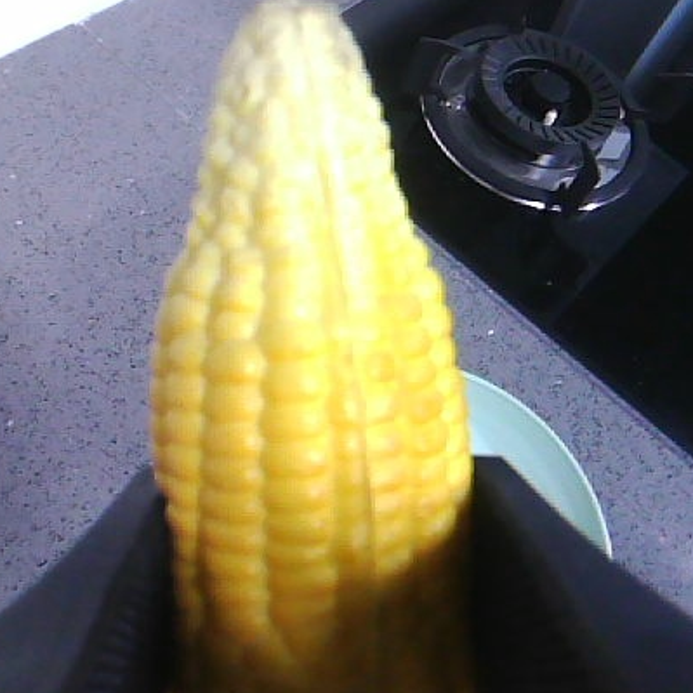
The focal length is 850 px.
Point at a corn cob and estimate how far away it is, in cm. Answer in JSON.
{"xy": [306, 447], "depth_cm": 9.6}
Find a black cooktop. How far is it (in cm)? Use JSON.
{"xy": [652, 289], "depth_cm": 59.1}
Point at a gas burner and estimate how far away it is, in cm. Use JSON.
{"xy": [530, 106], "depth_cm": 62.1}
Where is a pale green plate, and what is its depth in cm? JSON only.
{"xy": [539, 464], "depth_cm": 48.4}
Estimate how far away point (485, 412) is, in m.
0.497
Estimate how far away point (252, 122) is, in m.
0.097
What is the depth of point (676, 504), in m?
0.511
